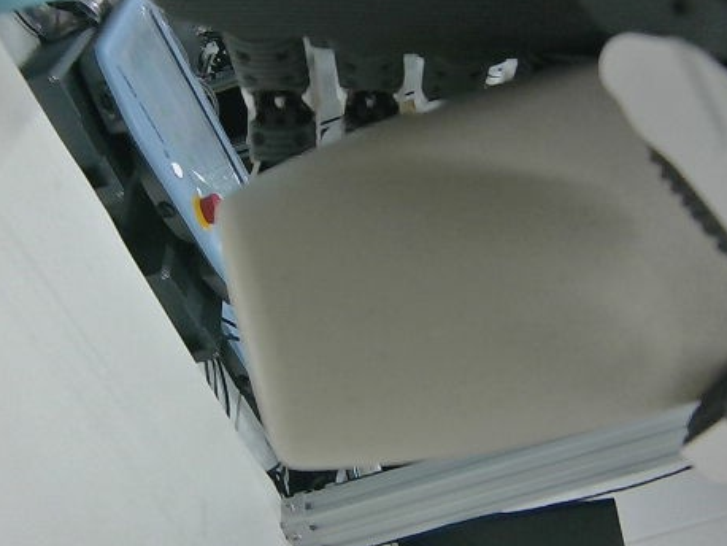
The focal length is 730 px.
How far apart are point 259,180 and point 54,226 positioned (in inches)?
15.33

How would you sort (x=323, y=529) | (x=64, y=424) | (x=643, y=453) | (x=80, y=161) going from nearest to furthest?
1. (x=64, y=424)
2. (x=80, y=161)
3. (x=643, y=453)
4. (x=323, y=529)

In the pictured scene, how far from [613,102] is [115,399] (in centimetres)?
43.6

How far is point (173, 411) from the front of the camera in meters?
0.557

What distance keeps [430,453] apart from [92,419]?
1.230 ft

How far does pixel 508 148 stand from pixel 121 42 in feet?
2.008

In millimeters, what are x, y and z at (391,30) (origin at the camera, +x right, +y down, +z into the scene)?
(4, -32, 96)

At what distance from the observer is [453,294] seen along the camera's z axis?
11.5 centimetres

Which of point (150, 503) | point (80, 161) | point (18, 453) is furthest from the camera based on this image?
point (80, 161)

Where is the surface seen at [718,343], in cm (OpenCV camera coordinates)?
(5.4, 1.1, 11.2)

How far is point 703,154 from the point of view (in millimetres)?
81

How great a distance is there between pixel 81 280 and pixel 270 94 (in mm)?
378

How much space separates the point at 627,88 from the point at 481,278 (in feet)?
0.132

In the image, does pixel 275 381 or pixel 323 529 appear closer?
pixel 275 381

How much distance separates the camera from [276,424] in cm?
12.8

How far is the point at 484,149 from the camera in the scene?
4.38 inches

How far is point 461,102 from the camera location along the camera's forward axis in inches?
4.54

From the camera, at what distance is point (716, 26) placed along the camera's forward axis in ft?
0.230

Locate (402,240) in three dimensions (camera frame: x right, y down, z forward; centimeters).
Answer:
(0.6, -0.5, 11.5)

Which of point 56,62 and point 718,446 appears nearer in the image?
point 718,446

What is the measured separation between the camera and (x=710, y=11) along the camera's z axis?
6.9 centimetres

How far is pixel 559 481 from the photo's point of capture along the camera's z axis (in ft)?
2.209
